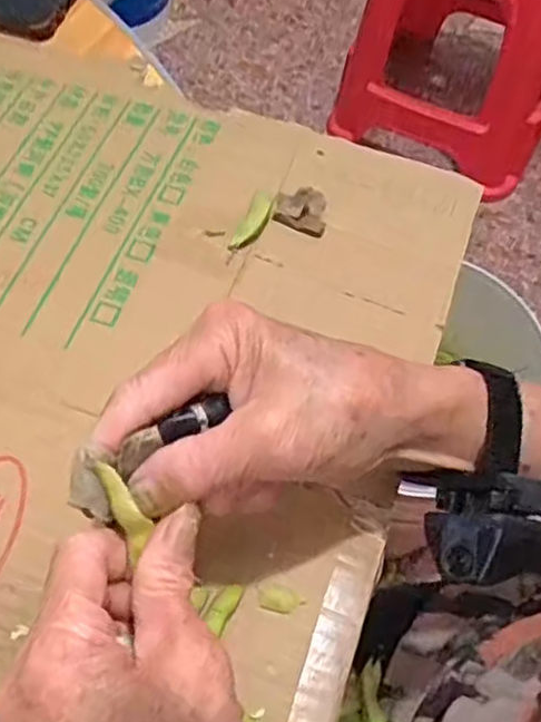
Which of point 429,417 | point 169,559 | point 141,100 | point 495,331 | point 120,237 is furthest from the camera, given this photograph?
point 495,331

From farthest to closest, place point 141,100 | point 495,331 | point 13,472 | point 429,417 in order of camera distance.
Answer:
point 495,331 → point 141,100 → point 13,472 → point 429,417

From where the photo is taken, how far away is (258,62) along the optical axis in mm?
1529

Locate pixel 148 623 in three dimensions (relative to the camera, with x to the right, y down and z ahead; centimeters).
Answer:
(-4.1, 8.8, 24.2)

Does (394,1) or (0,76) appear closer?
(0,76)

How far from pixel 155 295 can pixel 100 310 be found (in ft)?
0.099

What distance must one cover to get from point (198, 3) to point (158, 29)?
13.8 cm

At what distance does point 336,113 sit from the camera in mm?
1407

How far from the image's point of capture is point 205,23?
1575mm

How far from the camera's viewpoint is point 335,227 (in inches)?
17.21

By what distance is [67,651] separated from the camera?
0.713ft

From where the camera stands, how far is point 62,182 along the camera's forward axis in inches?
17.18

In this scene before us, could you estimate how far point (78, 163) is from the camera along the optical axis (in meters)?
0.442

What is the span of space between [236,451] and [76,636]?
8.0cm

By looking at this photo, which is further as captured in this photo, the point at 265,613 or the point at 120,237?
the point at 120,237

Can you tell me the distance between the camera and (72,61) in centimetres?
49.2

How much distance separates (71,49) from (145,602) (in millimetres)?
397

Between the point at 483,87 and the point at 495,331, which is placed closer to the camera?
the point at 495,331

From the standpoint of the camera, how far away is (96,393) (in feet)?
1.213

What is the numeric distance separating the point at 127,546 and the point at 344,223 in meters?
0.251

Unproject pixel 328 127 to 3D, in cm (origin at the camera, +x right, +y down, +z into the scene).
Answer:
(10.9, -44.3, 142.6)

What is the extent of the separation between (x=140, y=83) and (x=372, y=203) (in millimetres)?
175

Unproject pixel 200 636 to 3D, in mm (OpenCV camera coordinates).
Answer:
(-23, 91, 237)
